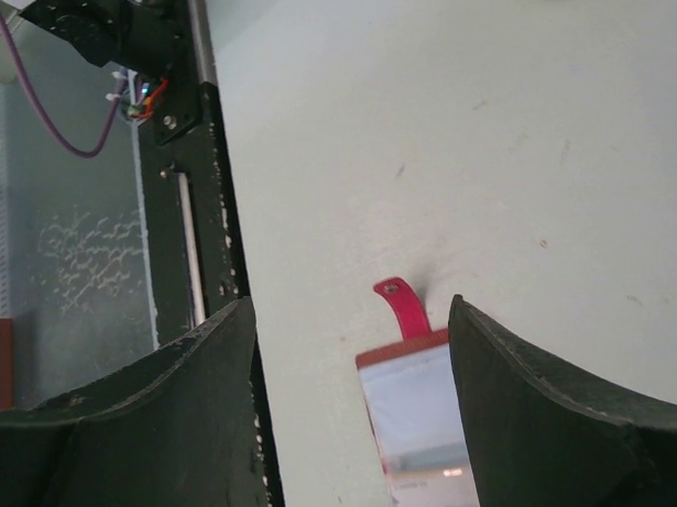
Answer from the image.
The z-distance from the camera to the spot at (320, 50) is 412 mm.
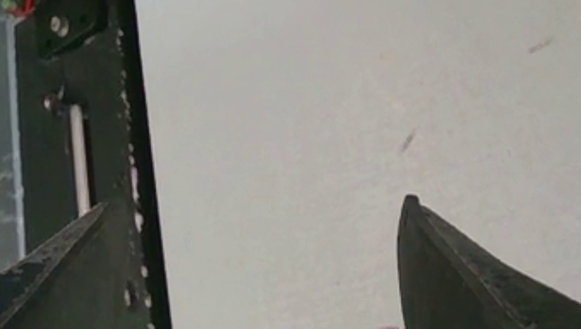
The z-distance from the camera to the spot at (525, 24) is 308 mm.
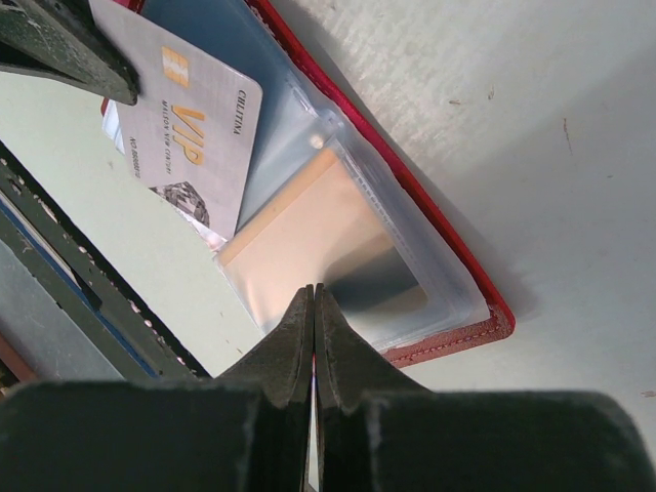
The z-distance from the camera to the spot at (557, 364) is 134 mm.
